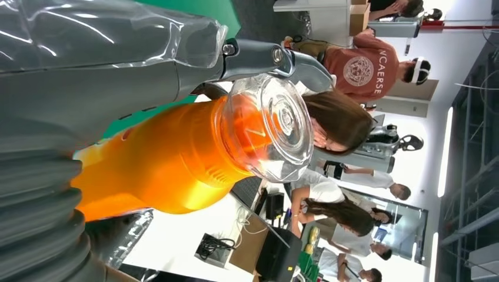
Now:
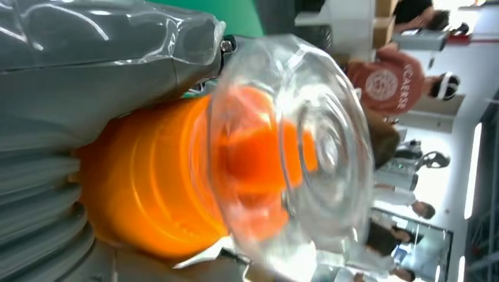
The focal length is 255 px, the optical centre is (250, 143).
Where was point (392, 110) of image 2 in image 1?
[368, 96]
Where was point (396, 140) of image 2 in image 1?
[369, 124]
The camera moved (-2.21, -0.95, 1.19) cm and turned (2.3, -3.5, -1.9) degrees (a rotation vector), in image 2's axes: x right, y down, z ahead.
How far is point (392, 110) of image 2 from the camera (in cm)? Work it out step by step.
Same point in image 1: (368, 96)
Lens distortion: small
Corrected for the turn = (368, 96) rotated by (-2.3, 3.5, 1.9) degrees = (388, 110)
Shift in x = 388 - 392 = -4 px, too small to triangulate
Depth by eye ≈ 208.9 cm
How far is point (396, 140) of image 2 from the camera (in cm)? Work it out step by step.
Same point in image 1: (369, 124)
Lens distortion: small
Corrected for the turn = (369, 124) rotated by (-2.3, 3.5, 1.9) degrees = (389, 138)
Shift in x = 389 - 396 = -7 px, too small to triangulate
Depth by eye ≈ 92.1 cm
